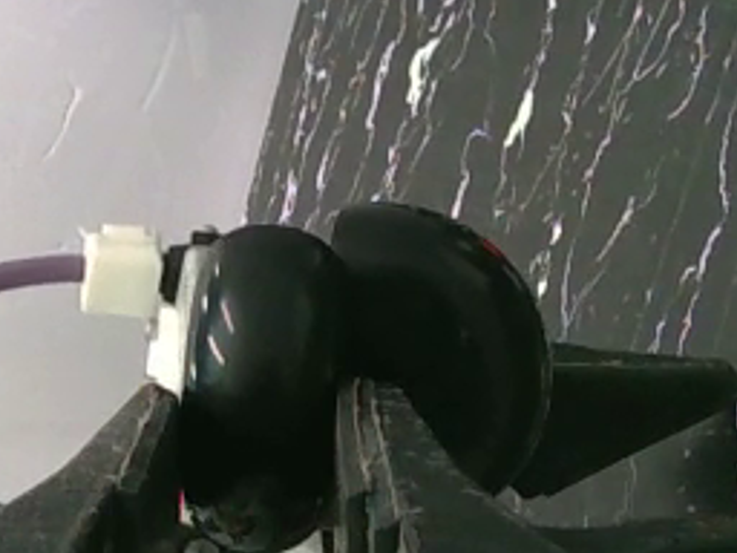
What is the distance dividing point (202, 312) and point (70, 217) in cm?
73.2

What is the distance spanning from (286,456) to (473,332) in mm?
33

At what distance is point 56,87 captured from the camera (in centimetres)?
82.0

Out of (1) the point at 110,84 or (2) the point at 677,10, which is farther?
(1) the point at 110,84

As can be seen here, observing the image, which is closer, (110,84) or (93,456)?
(93,456)

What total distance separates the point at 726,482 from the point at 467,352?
8.17 inches

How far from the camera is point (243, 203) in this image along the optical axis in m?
0.886

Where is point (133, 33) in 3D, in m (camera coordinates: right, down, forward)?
(-0.174, -0.180, 0.829)

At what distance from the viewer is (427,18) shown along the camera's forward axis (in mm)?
615

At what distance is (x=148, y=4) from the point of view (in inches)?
32.59

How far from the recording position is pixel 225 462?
0.140 metres

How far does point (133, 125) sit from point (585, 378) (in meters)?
0.586

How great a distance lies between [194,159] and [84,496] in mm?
781

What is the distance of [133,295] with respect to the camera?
0.266 meters

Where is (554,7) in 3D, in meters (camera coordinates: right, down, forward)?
(0.079, -0.115, 0.488)

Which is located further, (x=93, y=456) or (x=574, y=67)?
(x=574, y=67)

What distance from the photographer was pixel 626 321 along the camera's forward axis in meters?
0.398

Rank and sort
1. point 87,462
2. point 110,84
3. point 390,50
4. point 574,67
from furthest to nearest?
1. point 110,84
2. point 390,50
3. point 574,67
4. point 87,462

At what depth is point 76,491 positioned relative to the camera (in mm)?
102

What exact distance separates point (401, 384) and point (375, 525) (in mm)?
58

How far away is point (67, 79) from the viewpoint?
821 millimetres

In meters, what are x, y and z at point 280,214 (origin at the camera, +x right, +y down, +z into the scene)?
(-0.061, -0.043, 0.783)

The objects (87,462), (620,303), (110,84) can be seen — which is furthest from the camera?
(110,84)
